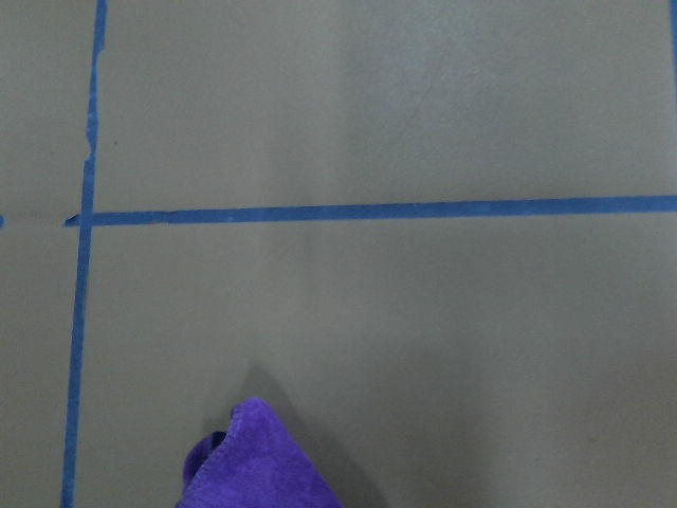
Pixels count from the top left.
1. how far is point 184,359 from point 519,234 in real life
I'd say 235 mm.
2. Looking at this photo, what's the depth of point 519,234?
303 mm.
3. How much distance lies between point 390,46 and point 394,387, point to point?
Close to 225 mm.
4. Distance, point 282,126 to point 574,126?
Estimated: 188 mm.
